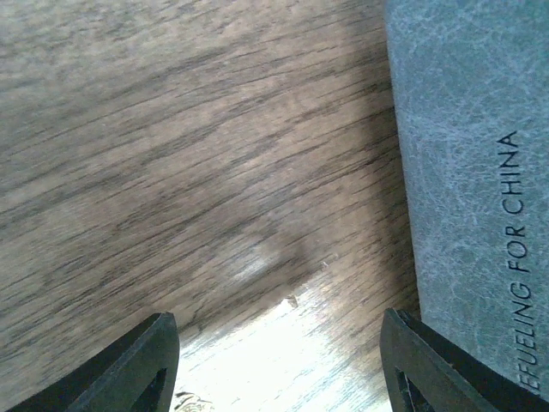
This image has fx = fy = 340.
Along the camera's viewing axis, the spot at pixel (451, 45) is 3.1 inches out.
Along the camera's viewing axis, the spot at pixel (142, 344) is 2.9 inches out.
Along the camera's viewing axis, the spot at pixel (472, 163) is 3.2 inches out.
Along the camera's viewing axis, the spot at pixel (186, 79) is 3.7 inches out.
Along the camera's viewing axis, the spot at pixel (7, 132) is 3.2 inches out.
